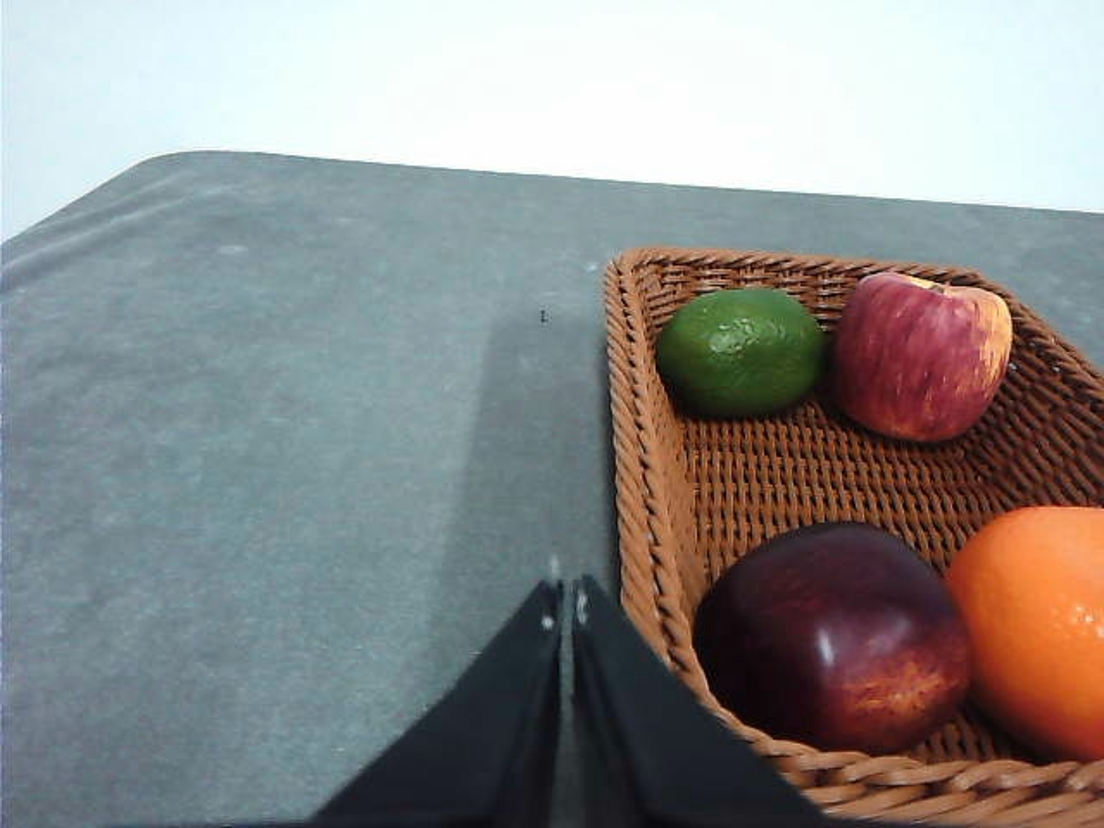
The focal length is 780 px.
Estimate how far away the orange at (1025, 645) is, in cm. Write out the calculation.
Physical size ≈ 6.5 cm
Opposite edges: (1025, 509), (1025, 740)
Size in pixels = 740 − 509 = 231 px
Depth = focal length × physical size / size in pixels = 780 × 6.5 / 231 = 21.9 cm
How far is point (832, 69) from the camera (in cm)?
67.5
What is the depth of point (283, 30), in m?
0.657
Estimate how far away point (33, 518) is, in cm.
29.4
